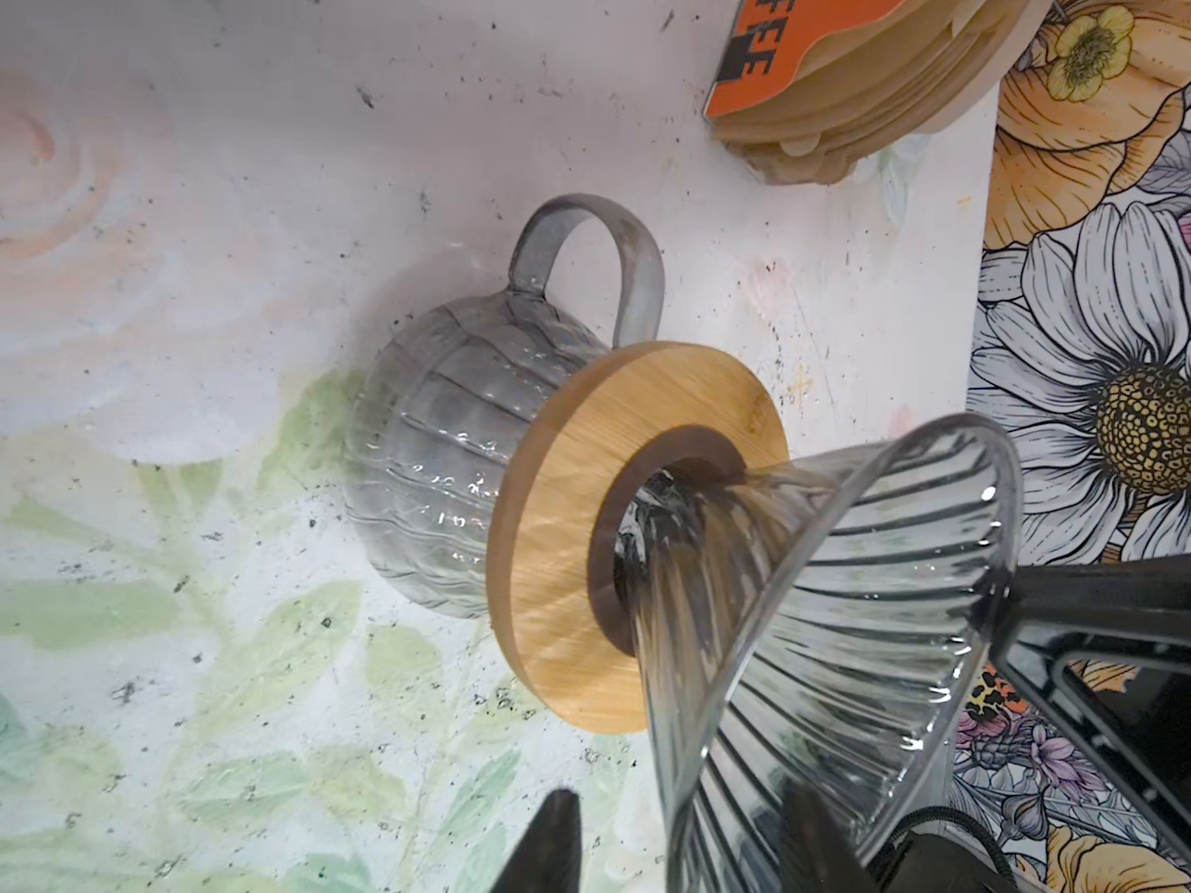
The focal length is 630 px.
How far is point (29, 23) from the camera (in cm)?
14.3
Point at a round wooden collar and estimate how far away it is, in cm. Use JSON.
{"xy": [666, 405], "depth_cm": 15.6}
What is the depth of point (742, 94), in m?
0.274
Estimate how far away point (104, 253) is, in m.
0.159
